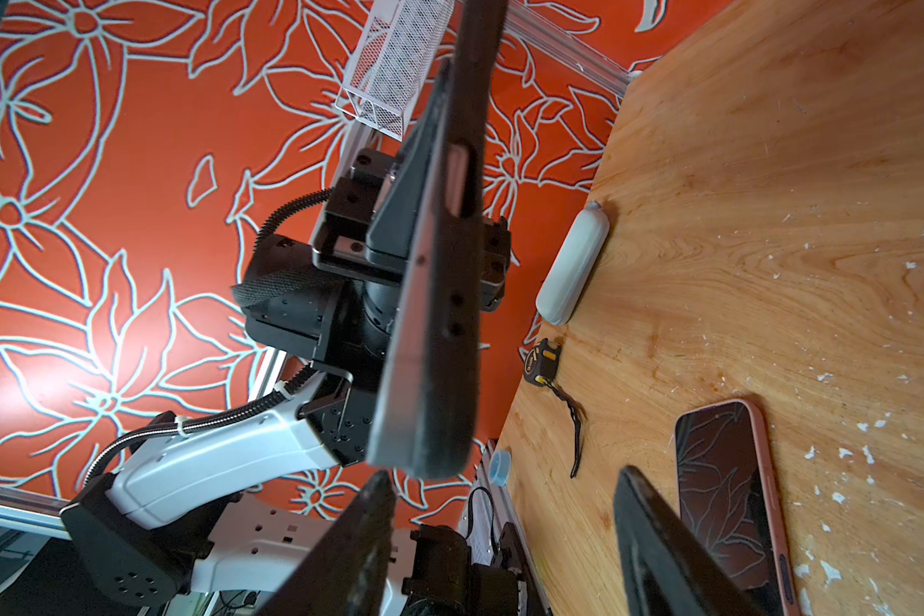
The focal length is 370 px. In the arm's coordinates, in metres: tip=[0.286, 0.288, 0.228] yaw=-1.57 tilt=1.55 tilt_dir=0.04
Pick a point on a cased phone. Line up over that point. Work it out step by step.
Cased phone: at (726, 494)
Going straight down, the gripper lands: below the image
Gap right in the image ≈ -0.076 m
Gap up in the image ≈ 0.097 m
Image right, in the arm's axes = (cos(yaw), sin(yaw)) = (cos(-1.57), sin(-1.57)) = (0.001, -1.000)
Image up, in the arm's axes = (-sin(yaw), cos(yaw)) = (1.000, 0.001)
Move = gap right × image right + gap up × image up = -0.076 × (0.001, -1.000) + 0.097 × (1.000, 0.001) = (0.097, 0.076) m
Target = tip + move = (0.286, 0.288) + (0.097, 0.076) = (0.383, 0.364) m
Distance to move = √(0.097² + 0.076²) = 0.123 m
Lined up before moving (within 0.02 m)? 0.123 ≥ 0.02, so no
